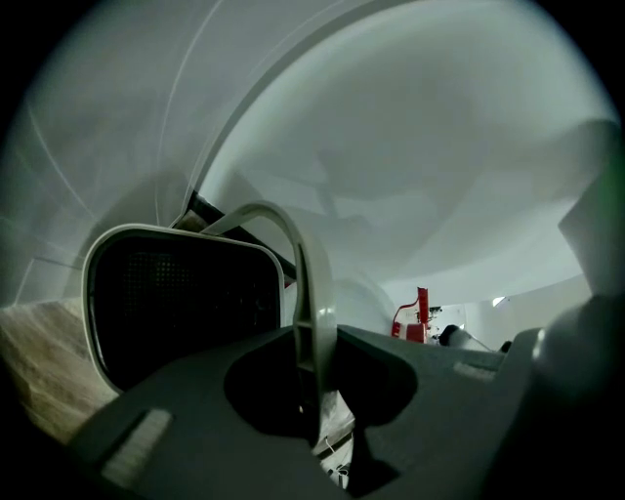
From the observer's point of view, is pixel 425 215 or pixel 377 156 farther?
pixel 425 215

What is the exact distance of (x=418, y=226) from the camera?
254mm

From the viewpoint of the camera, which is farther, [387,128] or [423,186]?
[423,186]

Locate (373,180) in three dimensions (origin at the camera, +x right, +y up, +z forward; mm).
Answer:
(89, 109, 205)

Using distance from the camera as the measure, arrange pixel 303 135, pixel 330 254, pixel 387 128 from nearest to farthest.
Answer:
pixel 387 128 → pixel 303 135 → pixel 330 254

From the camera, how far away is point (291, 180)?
23.3 cm

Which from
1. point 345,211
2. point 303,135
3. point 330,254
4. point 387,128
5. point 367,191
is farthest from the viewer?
point 330,254

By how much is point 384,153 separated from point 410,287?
18.44 inches

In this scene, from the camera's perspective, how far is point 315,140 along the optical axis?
0.563 ft

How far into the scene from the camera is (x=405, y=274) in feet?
1.35

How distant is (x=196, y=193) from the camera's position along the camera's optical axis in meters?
0.27

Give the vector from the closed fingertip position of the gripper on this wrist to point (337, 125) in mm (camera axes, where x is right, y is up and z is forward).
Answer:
(19, 210, 41)

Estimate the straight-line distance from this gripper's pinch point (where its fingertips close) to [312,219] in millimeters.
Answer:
228

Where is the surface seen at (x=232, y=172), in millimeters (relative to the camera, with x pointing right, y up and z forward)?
(-151, 144, 231)

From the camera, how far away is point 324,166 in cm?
20.3

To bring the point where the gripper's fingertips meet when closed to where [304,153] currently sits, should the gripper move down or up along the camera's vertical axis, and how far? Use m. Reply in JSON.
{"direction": "up", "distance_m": 0.194}

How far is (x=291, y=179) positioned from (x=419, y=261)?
0.36 metres

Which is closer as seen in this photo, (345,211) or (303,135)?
(303,135)

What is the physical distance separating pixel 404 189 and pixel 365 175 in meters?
0.07

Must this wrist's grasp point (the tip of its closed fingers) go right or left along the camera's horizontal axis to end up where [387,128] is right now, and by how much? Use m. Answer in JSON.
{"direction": "right", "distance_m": 0.080}

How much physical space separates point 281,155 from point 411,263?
1.287 ft

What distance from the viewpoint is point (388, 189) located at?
0.698 ft

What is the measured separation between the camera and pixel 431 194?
0.20m

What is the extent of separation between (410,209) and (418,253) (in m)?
0.14

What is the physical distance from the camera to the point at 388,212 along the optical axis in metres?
0.25

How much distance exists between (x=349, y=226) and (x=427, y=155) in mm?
187

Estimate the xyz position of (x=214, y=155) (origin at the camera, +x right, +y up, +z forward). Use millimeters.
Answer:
(-176, 166, 201)
